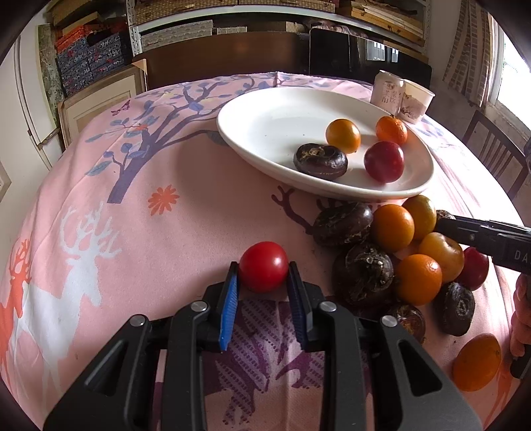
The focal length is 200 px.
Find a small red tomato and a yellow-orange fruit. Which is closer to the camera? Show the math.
Small red tomato: pixel (264, 270), depth ≈ 10.4 cm
Yellow-orange fruit: pixel (342, 136), depth ≈ 17.9 cm
Comparison: 10.4 < 17.9
Closer to the camera: small red tomato
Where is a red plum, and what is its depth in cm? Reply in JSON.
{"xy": [384, 161], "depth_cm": 15.1}
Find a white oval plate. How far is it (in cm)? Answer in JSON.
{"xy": [265, 109], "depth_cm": 25.5}
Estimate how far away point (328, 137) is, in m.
0.191
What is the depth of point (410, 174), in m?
0.177
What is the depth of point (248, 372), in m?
0.089
